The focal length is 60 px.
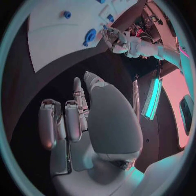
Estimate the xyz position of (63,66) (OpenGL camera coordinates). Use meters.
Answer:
(-0.175, 0.131, -0.240)

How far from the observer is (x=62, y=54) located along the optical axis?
0.554ft

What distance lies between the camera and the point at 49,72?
17.5 cm

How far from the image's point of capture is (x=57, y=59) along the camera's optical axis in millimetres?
164

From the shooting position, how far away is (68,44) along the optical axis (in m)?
0.152

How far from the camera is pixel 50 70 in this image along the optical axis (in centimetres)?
17.3

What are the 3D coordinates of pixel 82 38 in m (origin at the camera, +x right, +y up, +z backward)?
(-0.061, 0.208, -0.185)

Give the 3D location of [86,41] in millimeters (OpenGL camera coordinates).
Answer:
(-47, 212, -206)

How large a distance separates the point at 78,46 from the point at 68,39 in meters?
0.080

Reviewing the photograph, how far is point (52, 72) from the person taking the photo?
0.189 m

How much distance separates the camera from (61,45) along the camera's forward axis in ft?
0.420

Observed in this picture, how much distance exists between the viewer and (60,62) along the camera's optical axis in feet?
0.659

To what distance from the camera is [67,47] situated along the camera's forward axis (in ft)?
0.523
